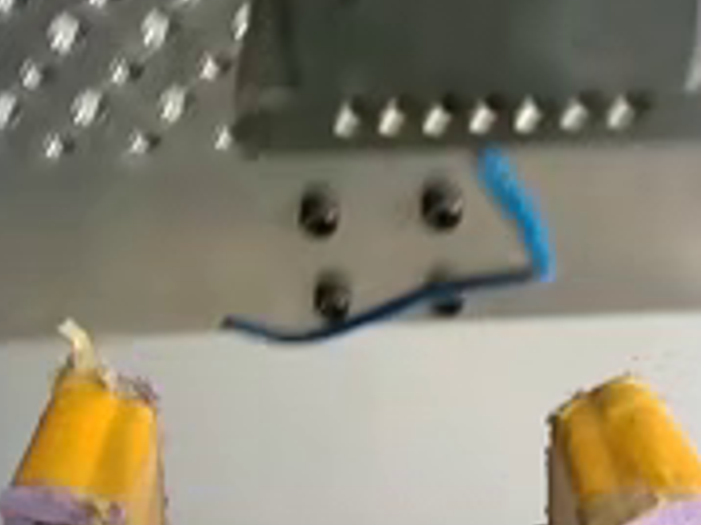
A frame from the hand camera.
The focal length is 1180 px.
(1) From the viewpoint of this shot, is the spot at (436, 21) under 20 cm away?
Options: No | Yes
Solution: No
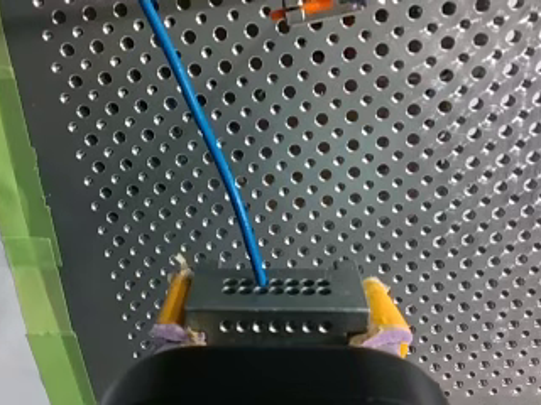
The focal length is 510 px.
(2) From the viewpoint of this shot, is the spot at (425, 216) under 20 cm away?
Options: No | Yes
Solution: No
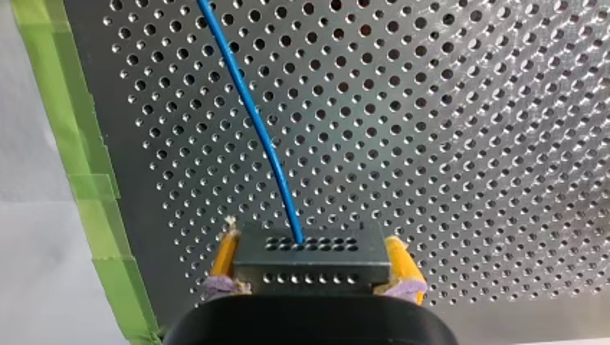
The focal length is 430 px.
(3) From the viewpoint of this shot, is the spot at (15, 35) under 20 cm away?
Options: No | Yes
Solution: No
